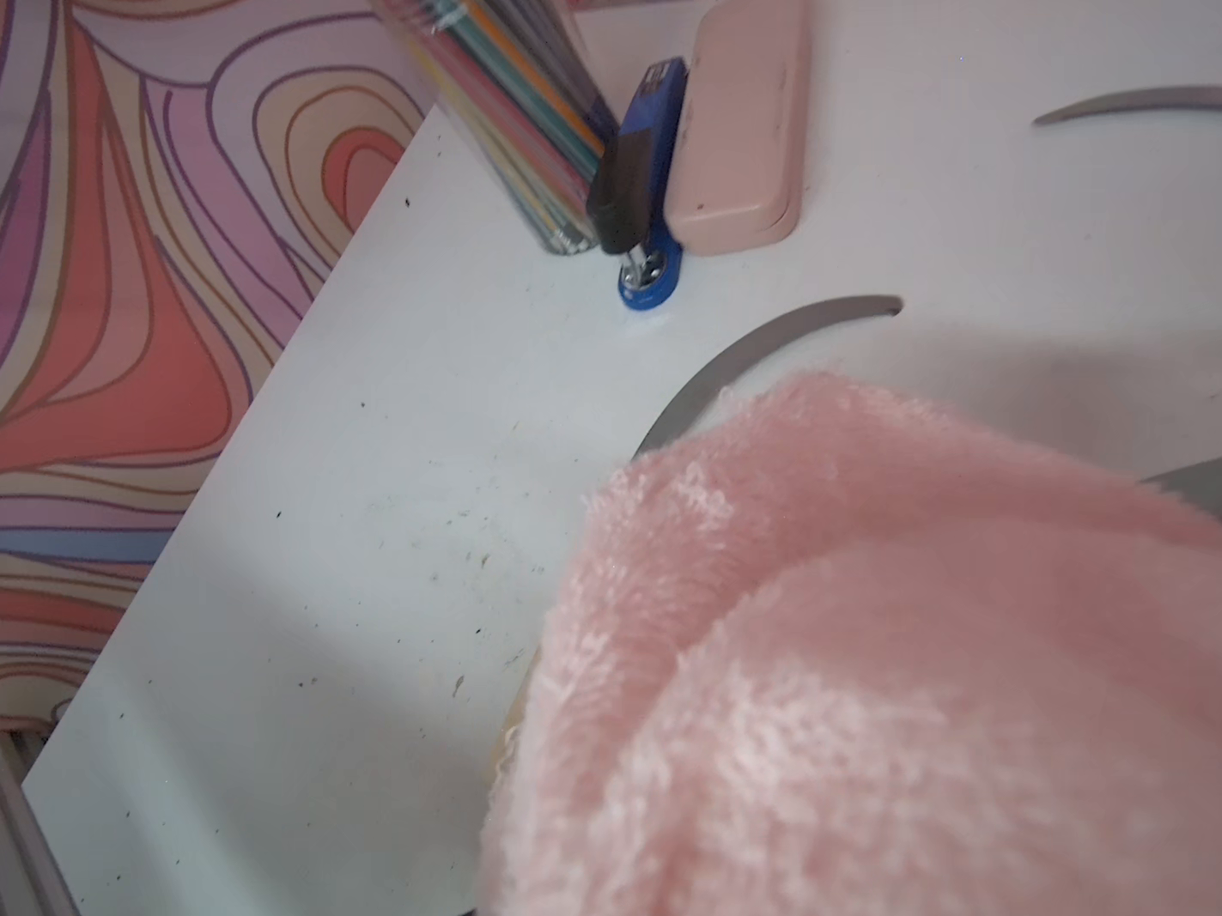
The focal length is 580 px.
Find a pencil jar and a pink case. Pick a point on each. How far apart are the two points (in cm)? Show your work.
Pencil jar: pixel (496, 55), depth ≈ 28.0 cm
Pink case: pixel (736, 166), depth ≈ 30.6 cm
Offset in the image plane ≈ 12.5 cm
Depth offset = 30.6 - 28.0 = 2.6 cm
Straight-line distance = √(offset in the image plane² + depth offset²) = √(12.5² + 2.6²) = 12.8 cm
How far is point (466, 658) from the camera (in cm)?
30.7
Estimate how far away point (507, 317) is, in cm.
38.6
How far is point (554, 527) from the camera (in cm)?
31.3
